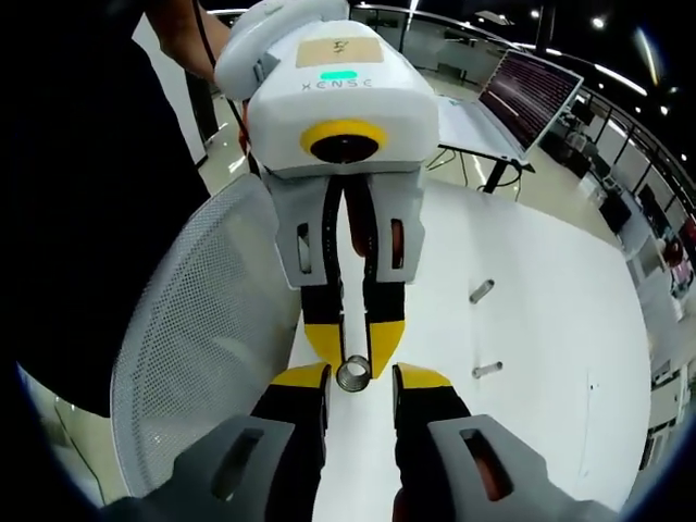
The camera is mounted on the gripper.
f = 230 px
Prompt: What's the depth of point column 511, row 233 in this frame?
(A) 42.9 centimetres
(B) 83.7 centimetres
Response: (A)

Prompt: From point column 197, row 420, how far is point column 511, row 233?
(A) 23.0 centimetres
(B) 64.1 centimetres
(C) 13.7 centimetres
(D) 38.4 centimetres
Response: (B)

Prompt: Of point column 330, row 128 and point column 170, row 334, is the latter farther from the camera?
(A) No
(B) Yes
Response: (B)

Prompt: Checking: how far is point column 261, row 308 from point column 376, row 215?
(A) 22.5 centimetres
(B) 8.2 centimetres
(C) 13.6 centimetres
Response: (A)

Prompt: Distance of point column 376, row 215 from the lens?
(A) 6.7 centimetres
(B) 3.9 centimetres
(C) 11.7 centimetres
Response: (C)

